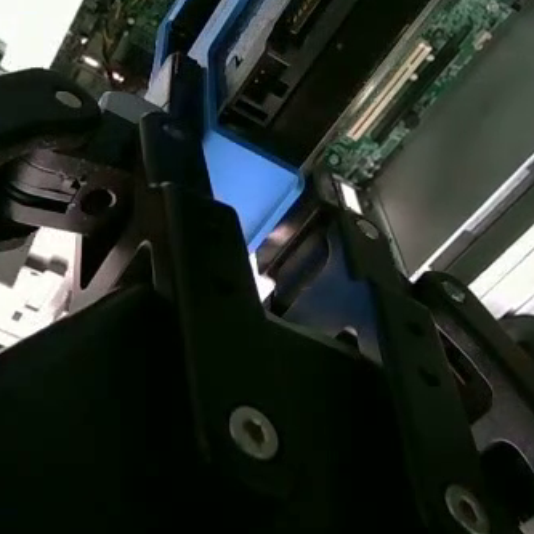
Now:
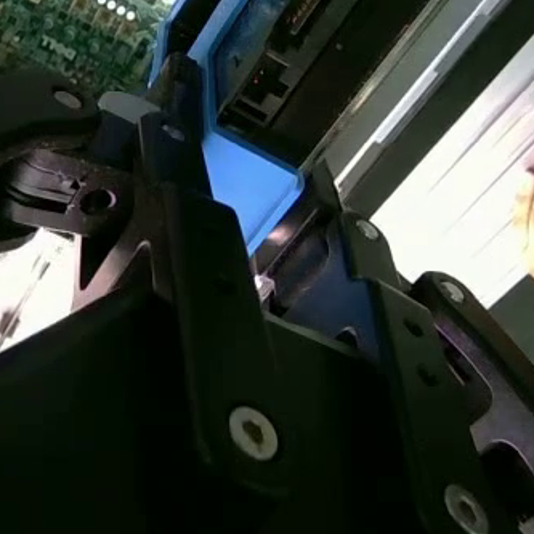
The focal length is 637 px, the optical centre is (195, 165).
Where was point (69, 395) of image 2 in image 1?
on the gripper
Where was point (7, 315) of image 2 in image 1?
hidden
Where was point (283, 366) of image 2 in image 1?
on the gripper
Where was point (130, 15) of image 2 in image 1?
out of view
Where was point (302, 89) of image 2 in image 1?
moved
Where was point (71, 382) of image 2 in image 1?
on the gripper
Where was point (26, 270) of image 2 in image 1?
hidden
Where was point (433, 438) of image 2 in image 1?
on the gripper
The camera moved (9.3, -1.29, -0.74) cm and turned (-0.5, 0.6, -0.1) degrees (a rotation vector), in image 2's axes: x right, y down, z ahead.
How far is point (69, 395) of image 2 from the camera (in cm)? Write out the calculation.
Same point in image 1: it moves with the camera, so can't triangulate
Estimated depth ~ 6.8 cm
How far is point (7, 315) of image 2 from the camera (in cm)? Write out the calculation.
Same point in image 1: hidden, so can't triangulate
Estimated depth ~ 60.5 cm
